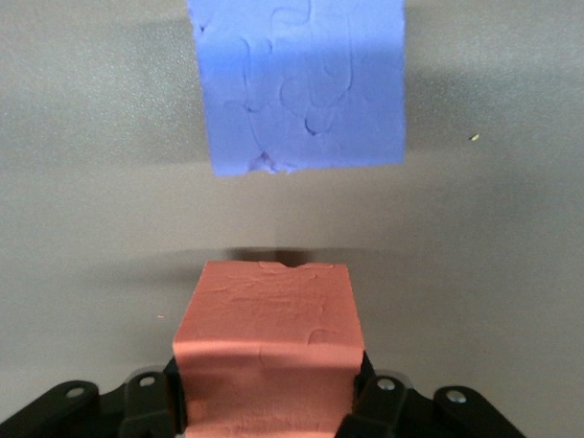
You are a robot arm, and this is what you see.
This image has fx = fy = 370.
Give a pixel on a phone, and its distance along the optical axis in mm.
I can't answer that: there isn't a phone in the photo.

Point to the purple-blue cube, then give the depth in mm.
column 305, row 82, 110 millimetres

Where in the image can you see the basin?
This image doesn't seem to have a basin in it.

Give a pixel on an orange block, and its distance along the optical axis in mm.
column 267, row 333, 120 millimetres

